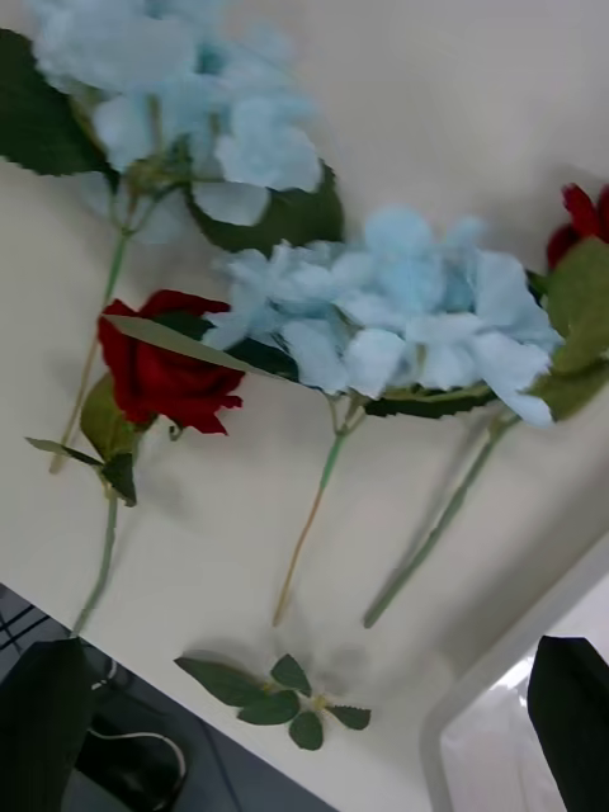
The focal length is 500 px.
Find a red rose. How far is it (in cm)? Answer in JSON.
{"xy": [142, 382], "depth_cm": 25.2}
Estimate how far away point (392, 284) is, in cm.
20.8
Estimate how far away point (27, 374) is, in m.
0.352
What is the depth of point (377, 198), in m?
0.269
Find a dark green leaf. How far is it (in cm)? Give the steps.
Pixel: (231, 687)
Edge pixels: (175, 661), (257, 698)
Size in pixels = sqrt((257 - 175)^2 + (698 - 661)^2) = 90 px
Real size: about 7.1 cm
Depth = focal length * real size / size in pixels = 500 * 7.1 / 90 = 39.4 cm
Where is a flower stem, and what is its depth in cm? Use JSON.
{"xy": [497, 426], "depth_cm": 28.4}
